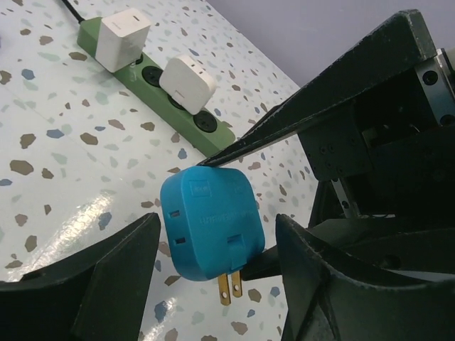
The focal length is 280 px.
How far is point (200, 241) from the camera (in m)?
0.128
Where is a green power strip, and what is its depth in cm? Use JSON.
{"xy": [178, 117], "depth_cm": 36.7}
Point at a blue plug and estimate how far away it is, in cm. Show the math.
Location: (210, 235)
Opposite edges: (200, 166), (223, 273)
Apparent size = sqrt((223 - 200)^2 + (273 - 166)^2) = 109 px
Physical size: about 5.5 cm
Depth = focal length * physical size / apparent size = 280 * 5.5 / 109 = 14.1 cm
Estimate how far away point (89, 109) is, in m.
0.325
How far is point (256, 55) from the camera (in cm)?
64.0
